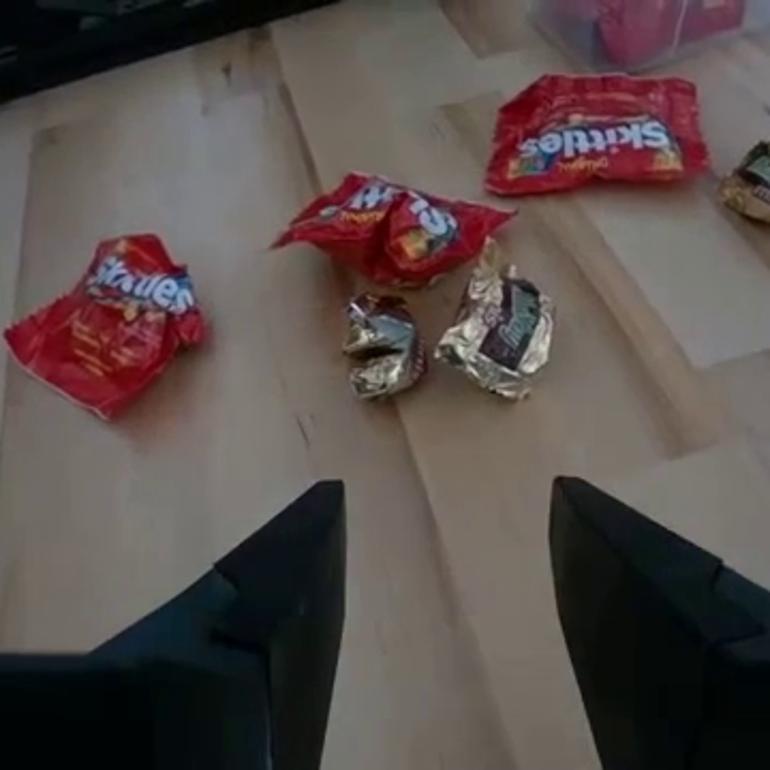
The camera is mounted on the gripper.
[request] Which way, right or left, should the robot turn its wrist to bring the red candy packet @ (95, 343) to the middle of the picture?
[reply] left
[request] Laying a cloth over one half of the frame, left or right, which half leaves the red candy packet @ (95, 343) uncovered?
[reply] right
